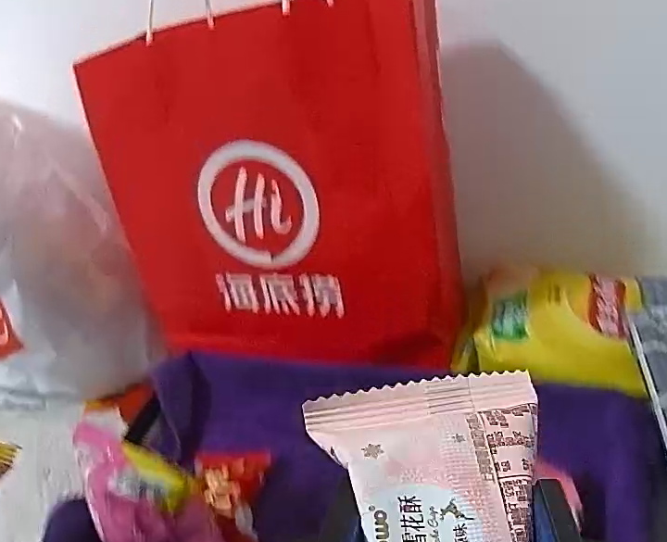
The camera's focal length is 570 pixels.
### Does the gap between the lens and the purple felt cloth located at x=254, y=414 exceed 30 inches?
no

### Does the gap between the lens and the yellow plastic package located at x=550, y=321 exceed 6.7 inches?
yes

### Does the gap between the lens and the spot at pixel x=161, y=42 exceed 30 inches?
no

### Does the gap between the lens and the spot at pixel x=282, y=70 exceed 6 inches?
yes

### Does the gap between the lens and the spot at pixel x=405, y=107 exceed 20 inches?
no

